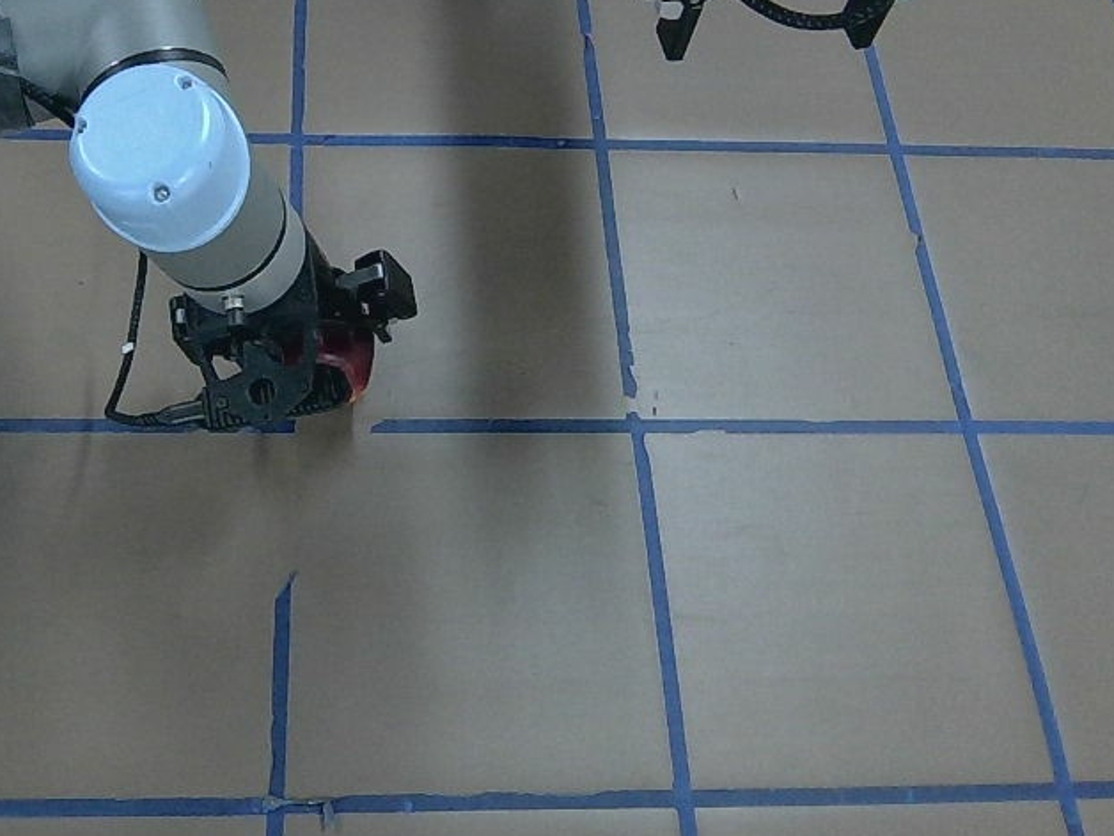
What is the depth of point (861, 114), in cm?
100.6
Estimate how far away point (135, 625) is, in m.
0.781
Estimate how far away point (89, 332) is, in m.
0.881
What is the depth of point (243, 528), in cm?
81.6
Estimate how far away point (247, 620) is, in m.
0.785
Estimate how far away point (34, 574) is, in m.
0.796
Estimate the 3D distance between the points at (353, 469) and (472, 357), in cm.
12.2
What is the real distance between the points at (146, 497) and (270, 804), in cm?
20.9
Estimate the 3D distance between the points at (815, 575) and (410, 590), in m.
0.270
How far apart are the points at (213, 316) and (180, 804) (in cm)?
29.9
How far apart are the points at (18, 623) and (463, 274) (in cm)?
38.6
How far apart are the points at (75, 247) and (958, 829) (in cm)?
69.4
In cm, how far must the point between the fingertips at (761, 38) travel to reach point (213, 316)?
31.7
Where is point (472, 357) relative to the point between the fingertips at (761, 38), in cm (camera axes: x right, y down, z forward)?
-11.6, 17.9, 30.6
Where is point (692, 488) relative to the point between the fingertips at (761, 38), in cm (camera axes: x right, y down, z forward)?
3.1, 26.5, 26.2
